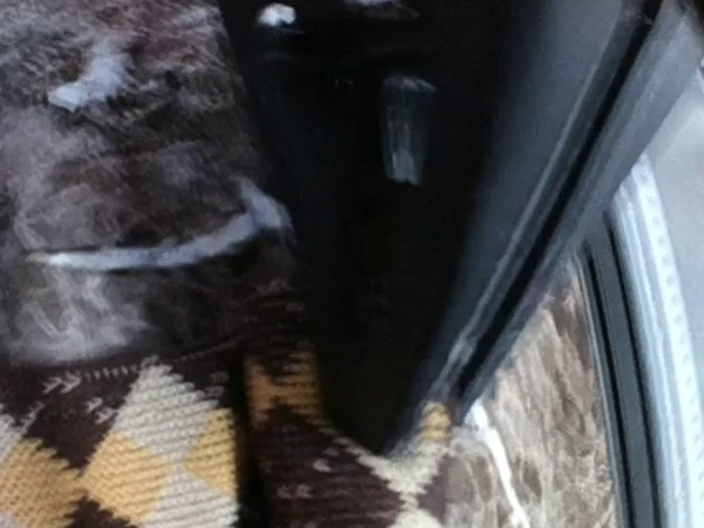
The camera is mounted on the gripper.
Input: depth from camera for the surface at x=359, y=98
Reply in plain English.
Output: The depth of the surface at x=359, y=98 is 75 millimetres.
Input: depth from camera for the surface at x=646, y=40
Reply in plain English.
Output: The depth of the surface at x=646, y=40 is 59 millimetres.
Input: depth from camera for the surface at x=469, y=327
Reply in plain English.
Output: The depth of the surface at x=469, y=327 is 70 millimetres.
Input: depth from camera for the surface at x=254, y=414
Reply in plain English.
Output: The depth of the surface at x=254, y=414 is 87 millimetres.
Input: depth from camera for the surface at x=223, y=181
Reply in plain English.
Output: The depth of the surface at x=223, y=181 is 112 millimetres.
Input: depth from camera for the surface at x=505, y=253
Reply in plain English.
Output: The depth of the surface at x=505, y=253 is 63 millimetres.
